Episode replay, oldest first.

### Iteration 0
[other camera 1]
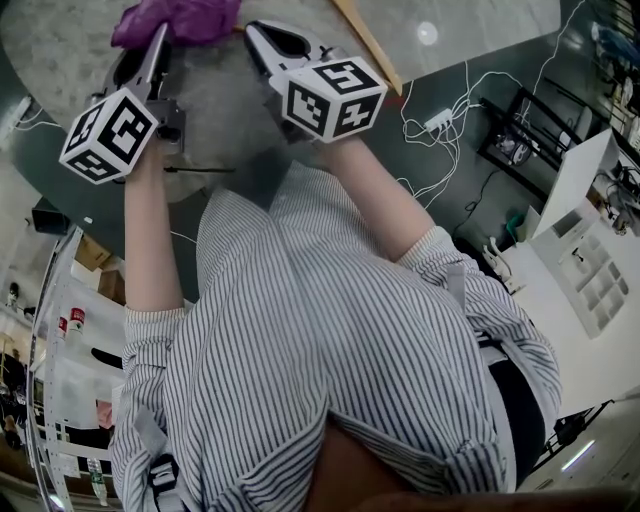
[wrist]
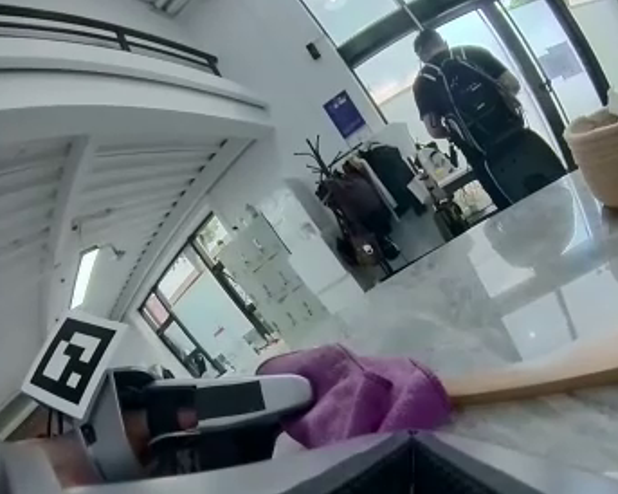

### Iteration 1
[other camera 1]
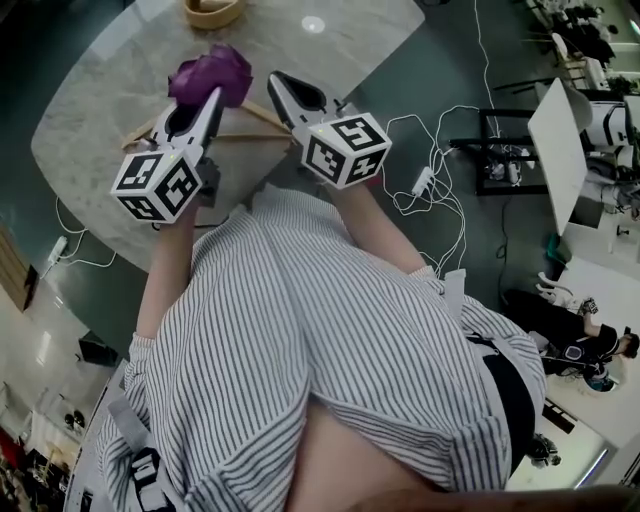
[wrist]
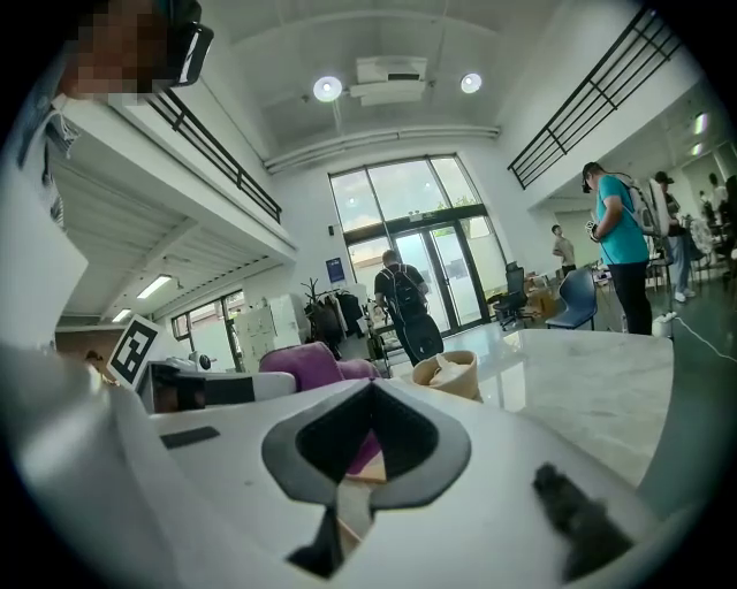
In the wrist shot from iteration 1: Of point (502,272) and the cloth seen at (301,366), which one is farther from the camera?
I think point (502,272).
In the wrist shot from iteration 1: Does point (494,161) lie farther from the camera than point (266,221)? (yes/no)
yes
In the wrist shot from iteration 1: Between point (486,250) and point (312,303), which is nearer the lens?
I'd say point (312,303).
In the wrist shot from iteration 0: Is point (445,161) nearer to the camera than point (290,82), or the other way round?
It looks like point (445,161) is nearer.
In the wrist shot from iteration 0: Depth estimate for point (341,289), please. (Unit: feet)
Around 9.2 ft.
